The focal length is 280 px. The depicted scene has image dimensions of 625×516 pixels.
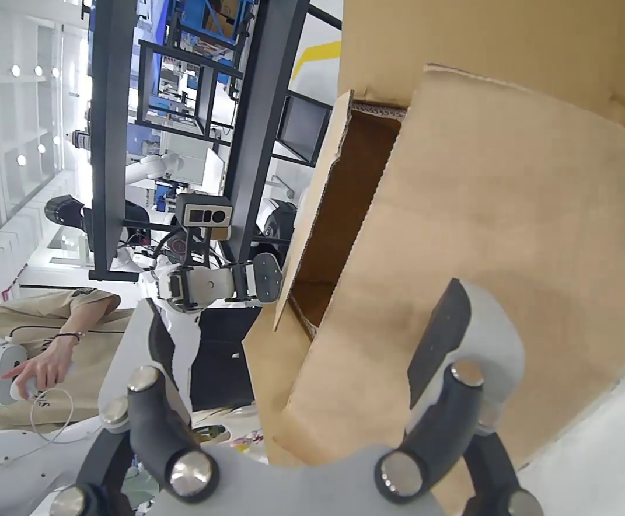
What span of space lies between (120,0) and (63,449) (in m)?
0.756

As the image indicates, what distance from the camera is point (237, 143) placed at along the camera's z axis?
0.889m

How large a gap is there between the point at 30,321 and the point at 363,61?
100.2 cm

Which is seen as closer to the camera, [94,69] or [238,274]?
[238,274]

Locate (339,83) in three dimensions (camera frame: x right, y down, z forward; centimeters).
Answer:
(2.5, -17.0, 27.9)

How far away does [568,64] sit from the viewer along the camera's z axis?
0.113 meters

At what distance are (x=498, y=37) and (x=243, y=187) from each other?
713 millimetres

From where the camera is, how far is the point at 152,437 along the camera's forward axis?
63 millimetres

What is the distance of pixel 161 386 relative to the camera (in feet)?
0.244

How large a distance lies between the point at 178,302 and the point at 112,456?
26.6 centimetres

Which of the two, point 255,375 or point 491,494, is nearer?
point 491,494

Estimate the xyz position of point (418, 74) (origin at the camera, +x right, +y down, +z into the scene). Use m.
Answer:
(0.071, -0.123, 0.188)

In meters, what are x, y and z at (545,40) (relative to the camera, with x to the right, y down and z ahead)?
(0.104, -0.098, 0.118)

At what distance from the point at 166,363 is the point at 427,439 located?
0.076 metres

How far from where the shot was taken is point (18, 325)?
70.0 cm

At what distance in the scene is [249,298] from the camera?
0.351 m

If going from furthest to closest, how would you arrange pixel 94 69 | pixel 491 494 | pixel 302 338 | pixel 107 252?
pixel 107 252, pixel 94 69, pixel 302 338, pixel 491 494

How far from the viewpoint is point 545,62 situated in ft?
0.394

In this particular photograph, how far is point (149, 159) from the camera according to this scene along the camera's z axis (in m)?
1.334

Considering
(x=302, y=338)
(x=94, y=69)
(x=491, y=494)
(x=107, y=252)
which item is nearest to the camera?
(x=491, y=494)

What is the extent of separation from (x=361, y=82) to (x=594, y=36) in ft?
0.569

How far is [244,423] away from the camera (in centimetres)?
117.8

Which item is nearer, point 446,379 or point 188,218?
point 446,379
